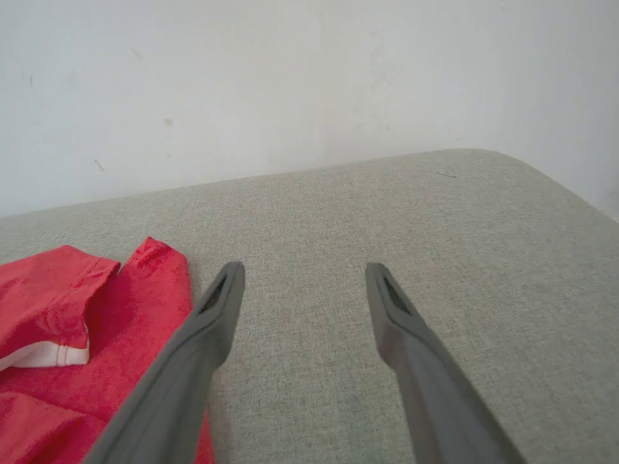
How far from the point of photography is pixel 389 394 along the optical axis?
149 millimetres

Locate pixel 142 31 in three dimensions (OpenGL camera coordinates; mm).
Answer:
(-200, 240, -385)

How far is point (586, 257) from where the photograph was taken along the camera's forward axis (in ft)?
0.706

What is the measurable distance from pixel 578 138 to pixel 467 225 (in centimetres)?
43.1

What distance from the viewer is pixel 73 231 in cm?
31.0

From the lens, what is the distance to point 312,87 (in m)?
0.441

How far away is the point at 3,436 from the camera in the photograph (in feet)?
0.411

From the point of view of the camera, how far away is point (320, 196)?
0.328 metres

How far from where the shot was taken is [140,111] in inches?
17.18

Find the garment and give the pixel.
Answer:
(25, 323)

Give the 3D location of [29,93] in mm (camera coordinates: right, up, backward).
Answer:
(-365, 182, -408)

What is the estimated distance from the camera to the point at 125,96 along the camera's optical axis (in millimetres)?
424

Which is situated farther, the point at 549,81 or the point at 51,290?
the point at 549,81

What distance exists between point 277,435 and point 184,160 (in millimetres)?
435

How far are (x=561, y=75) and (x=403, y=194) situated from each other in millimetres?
360

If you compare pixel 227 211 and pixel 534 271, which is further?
pixel 227 211

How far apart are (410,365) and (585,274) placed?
20.6cm

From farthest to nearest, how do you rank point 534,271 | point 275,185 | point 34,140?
point 34,140 → point 275,185 → point 534,271
